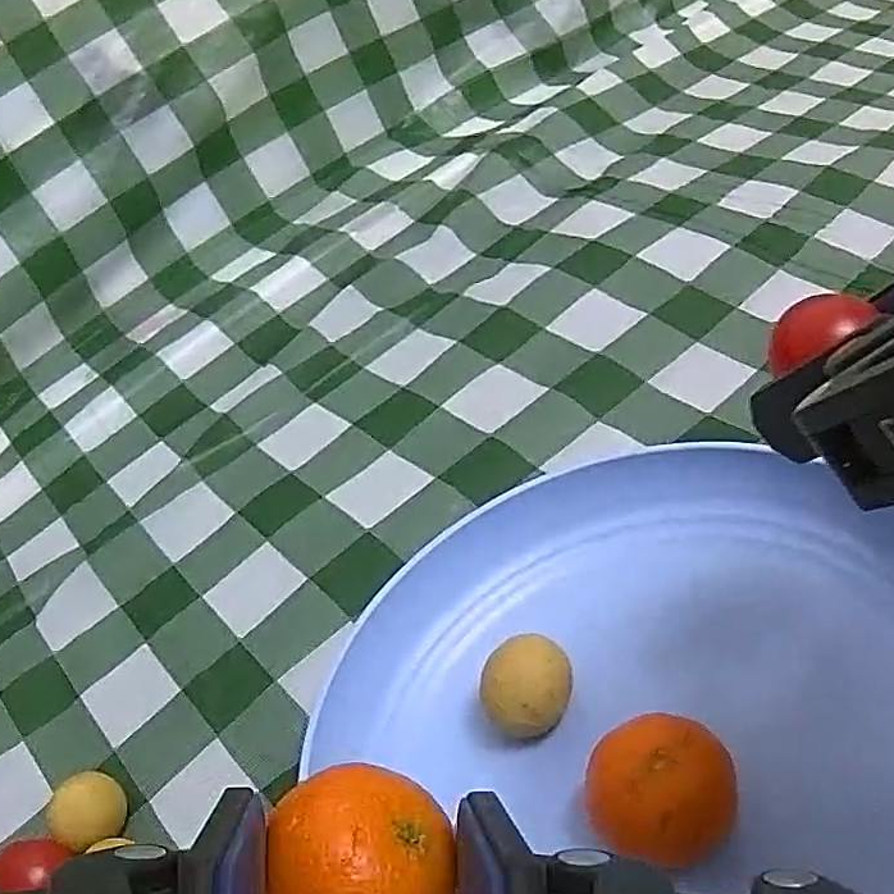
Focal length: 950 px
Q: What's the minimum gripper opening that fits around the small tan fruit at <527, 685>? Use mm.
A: Roughly 27 millimeters.
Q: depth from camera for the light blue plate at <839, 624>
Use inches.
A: 10 inches, roughly.
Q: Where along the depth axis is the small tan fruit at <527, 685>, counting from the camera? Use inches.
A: Roughly 10 inches.
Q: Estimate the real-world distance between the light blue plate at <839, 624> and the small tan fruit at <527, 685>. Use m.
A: ~0.10 meters
